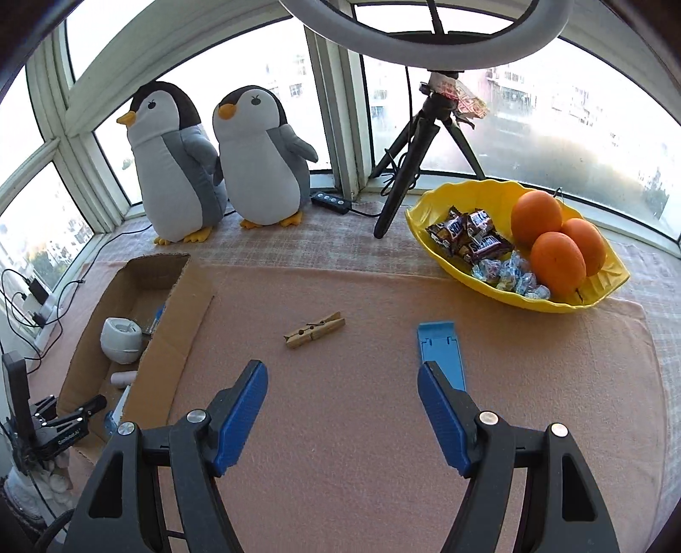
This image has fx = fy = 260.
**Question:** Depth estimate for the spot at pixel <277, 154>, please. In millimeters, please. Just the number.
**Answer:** 295

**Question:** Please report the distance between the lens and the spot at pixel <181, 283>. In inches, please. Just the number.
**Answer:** 9.6

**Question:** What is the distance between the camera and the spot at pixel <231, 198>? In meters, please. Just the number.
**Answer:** 0.352

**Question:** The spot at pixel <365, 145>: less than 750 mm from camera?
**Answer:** Yep.

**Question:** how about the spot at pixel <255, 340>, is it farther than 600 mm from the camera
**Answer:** Nope.

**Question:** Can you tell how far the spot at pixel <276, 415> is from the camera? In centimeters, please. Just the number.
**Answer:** 20.9

